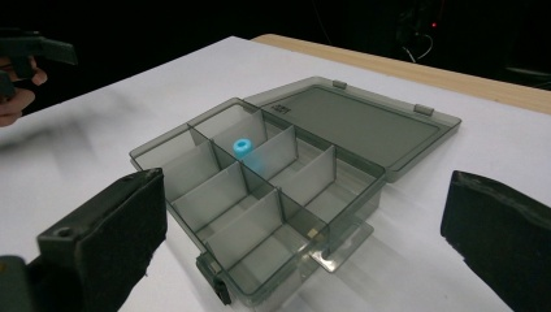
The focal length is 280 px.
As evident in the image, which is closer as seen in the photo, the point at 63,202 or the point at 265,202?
the point at 265,202

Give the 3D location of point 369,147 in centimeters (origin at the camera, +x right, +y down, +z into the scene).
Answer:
(9.4, -0.8, 28.1)

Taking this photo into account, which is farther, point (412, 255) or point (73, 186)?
point (73, 186)

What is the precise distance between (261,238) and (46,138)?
392mm

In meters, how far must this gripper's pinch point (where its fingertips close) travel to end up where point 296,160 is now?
0.176

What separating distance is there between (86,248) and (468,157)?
293mm

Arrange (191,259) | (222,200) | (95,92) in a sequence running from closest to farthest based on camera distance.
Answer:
(191,259)
(222,200)
(95,92)

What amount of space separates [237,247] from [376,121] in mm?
206

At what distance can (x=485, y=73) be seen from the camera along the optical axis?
116.9 centimetres

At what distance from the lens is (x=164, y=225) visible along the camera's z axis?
0.281ft

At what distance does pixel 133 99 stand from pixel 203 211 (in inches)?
13.19

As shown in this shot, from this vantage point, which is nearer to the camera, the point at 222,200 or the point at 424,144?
the point at 222,200

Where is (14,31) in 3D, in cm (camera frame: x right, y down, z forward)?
(-33.4, -15.9, 36.2)

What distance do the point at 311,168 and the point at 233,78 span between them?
12.07 inches

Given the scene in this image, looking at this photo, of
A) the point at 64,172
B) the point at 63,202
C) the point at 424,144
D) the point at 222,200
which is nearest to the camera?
the point at 222,200

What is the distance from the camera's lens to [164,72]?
1.817ft

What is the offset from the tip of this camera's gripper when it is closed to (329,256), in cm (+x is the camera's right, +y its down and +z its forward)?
(2.3, 5.3, 5.5)

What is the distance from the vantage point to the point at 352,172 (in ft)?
0.760

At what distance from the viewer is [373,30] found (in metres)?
1.312

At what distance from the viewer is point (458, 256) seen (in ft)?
0.620

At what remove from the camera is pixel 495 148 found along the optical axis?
25.8cm

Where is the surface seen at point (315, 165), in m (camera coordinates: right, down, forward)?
(0.032, 0.008, 0.227)

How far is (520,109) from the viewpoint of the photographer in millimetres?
296

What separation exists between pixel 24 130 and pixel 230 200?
1.367 ft

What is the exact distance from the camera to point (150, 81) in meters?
0.528

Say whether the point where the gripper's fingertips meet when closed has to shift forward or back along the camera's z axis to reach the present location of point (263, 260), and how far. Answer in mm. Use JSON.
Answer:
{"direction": "forward", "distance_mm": 96}

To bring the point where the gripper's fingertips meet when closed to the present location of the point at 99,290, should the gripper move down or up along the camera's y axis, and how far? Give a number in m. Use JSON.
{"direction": "down", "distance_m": 0.022}
